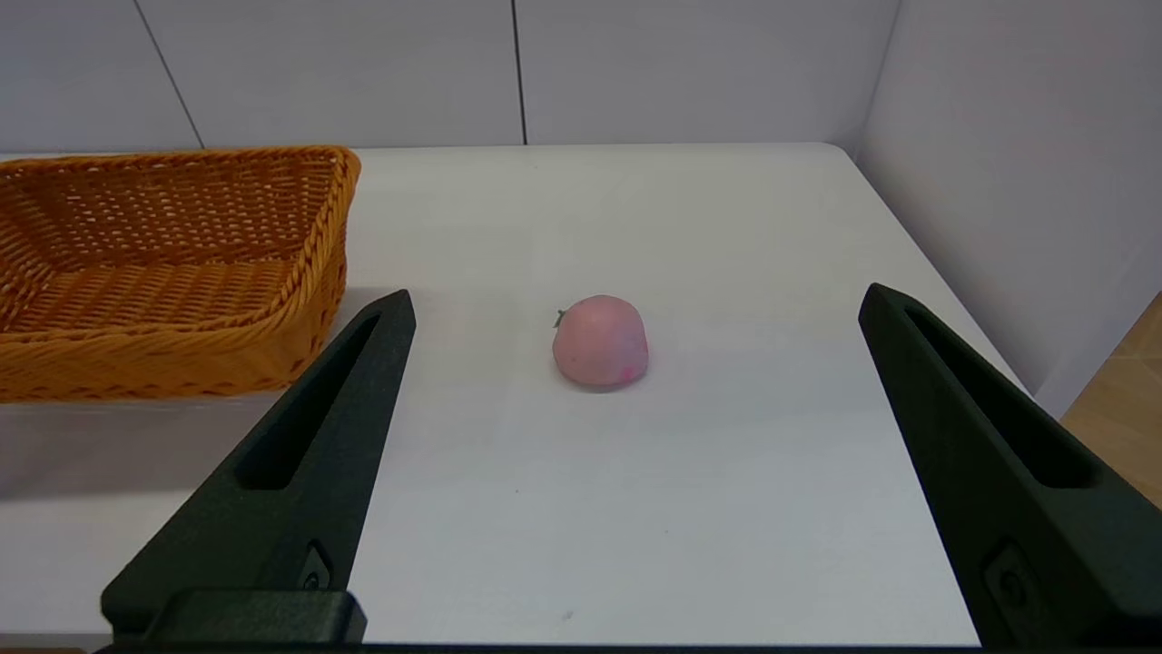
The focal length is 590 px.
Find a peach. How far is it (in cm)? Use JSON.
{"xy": [600, 342], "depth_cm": 33.9}
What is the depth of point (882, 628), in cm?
24.6
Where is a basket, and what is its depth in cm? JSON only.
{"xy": [163, 272], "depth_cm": 43.9}
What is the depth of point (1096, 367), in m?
0.382
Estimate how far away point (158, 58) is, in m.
0.627
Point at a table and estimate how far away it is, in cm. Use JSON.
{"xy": [726, 209], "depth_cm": 54.5}
